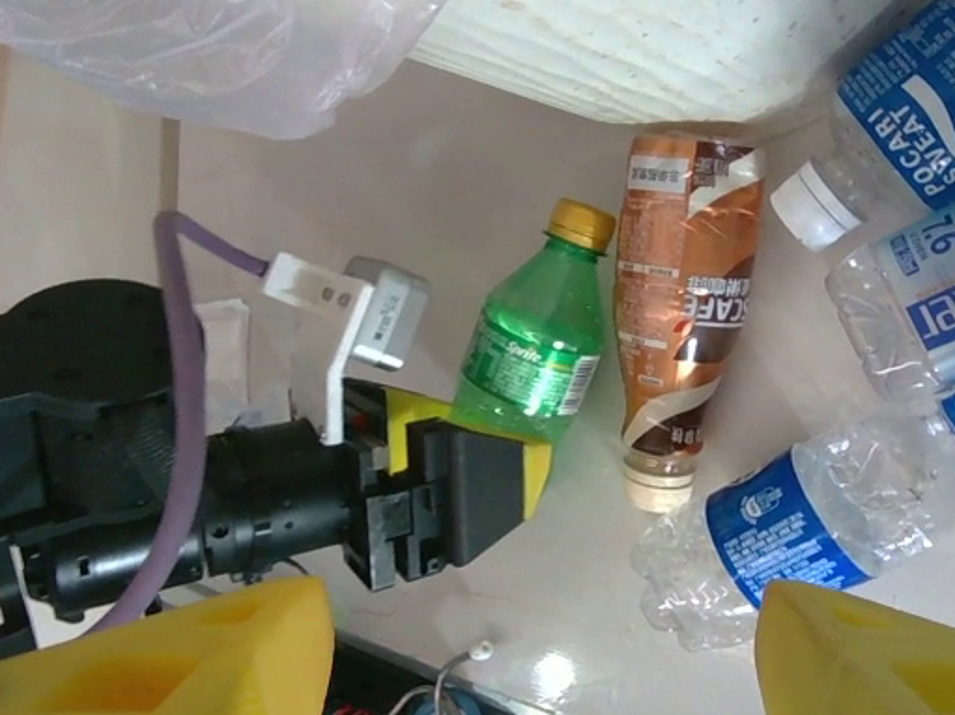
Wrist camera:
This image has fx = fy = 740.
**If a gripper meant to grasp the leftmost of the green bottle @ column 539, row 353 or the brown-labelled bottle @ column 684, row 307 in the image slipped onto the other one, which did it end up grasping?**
the brown-labelled bottle

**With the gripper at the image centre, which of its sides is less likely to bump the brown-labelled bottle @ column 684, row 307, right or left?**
left

